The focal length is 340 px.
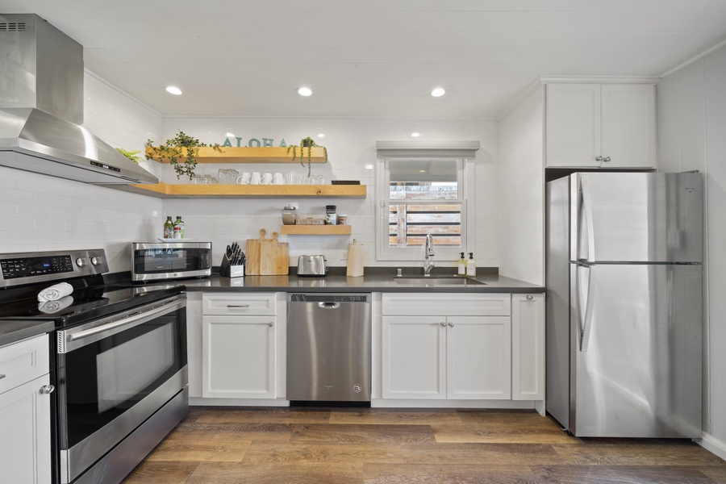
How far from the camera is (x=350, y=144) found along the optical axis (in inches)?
125

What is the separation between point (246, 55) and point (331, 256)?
1.72 meters

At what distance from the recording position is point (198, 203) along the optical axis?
3.13 meters

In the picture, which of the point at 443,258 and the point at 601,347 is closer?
the point at 601,347

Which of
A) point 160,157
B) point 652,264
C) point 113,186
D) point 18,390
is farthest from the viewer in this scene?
point 160,157

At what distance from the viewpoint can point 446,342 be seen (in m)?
2.41

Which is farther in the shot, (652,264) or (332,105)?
(332,105)

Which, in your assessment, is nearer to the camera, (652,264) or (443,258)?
(652,264)

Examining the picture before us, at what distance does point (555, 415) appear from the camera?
231 cm

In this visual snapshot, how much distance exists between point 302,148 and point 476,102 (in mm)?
1503

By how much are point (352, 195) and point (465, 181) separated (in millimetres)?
1073

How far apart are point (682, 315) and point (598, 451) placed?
97 centimetres

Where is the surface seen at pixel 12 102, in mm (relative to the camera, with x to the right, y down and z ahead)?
(-1757, -698, 1701)

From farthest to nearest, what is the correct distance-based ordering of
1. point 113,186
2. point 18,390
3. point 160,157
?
point 160,157 → point 113,186 → point 18,390

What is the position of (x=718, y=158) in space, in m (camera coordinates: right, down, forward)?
(2.08, -0.49, 1.99)

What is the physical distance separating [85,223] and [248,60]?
59.5 inches

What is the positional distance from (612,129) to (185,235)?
11.6 ft

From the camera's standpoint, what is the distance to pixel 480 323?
7.92 feet

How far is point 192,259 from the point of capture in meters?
2.73

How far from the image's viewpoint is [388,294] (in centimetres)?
242

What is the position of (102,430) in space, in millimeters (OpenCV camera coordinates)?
(-1217, 881, 1588)

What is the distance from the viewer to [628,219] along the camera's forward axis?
2.05 m

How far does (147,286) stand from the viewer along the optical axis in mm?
2289
